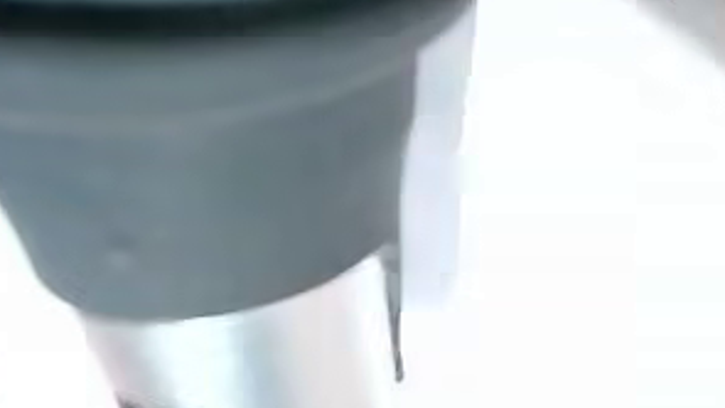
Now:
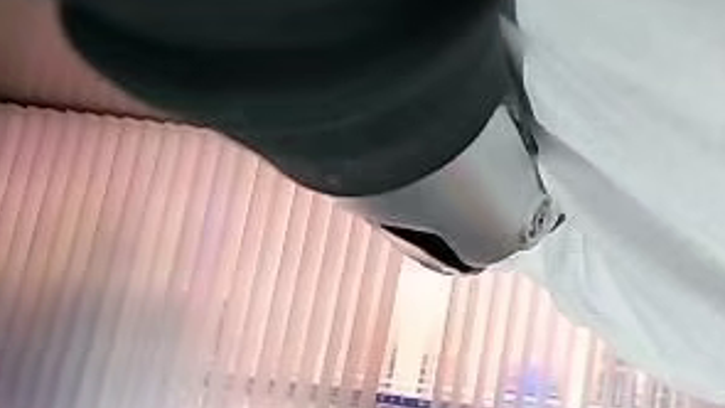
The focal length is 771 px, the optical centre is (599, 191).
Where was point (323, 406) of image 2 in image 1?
out of view
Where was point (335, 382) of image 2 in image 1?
out of view
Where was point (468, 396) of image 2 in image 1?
out of view
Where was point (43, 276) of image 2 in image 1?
out of view
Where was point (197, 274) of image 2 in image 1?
out of view
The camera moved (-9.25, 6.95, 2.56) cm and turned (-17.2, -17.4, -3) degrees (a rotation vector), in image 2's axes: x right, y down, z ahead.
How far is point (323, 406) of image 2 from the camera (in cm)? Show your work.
Match in image 1: out of view, so can't triangulate
Estimated depth: about 172.7 cm
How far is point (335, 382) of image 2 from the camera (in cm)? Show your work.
Match in image 1: out of view, so can't triangulate
Estimated depth: about 173.9 cm
